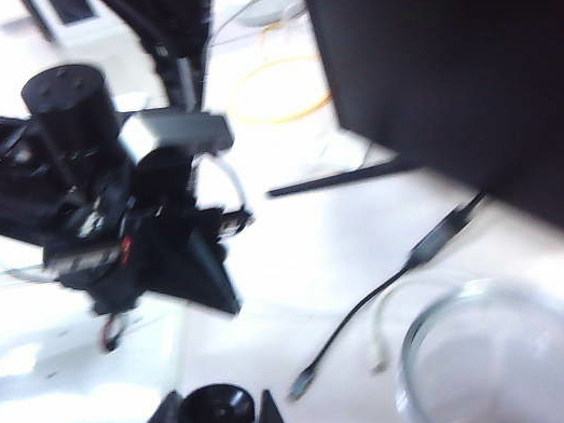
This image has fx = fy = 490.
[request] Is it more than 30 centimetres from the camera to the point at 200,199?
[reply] yes
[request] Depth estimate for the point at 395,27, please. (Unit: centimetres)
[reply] 43.5
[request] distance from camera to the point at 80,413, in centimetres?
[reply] 48.7
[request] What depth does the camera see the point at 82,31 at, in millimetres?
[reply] 2711
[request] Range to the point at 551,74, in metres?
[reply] 0.343
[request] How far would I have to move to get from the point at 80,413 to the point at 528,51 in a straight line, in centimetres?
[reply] 50.6
